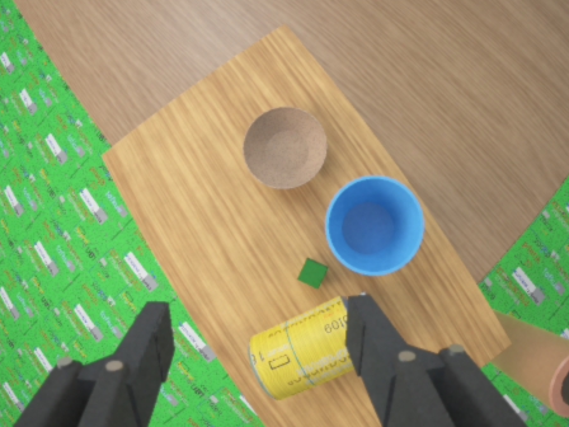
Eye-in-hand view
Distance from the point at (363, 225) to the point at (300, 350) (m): 0.150
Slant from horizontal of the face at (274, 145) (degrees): 1
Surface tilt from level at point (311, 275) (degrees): 0
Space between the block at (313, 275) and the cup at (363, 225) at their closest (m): 0.024
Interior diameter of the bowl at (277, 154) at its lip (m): 0.088
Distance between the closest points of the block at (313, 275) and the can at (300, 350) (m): 0.016
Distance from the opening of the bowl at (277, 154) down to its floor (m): 0.026
